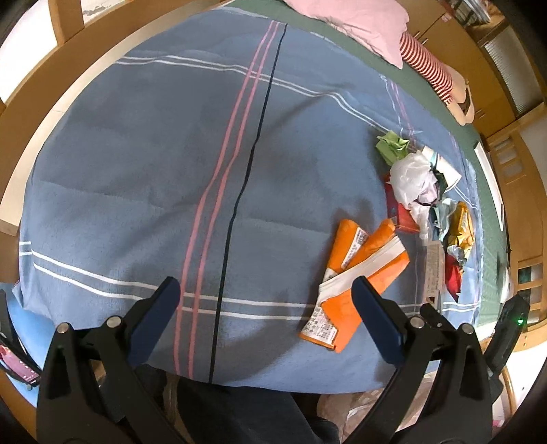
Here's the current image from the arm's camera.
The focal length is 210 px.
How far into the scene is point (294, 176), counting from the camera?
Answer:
About 22.9 centimetres.
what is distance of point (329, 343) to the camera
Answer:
It's 17.5 centimetres away.
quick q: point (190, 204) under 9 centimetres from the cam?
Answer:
No.
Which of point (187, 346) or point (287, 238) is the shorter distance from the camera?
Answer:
Point (187, 346) is closer to the camera.
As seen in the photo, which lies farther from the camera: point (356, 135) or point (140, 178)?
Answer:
That's point (356, 135).
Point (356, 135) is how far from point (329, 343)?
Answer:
Estimated: 28.4 centimetres.
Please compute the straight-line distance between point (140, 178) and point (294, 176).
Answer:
They're about 16.3 centimetres apart.
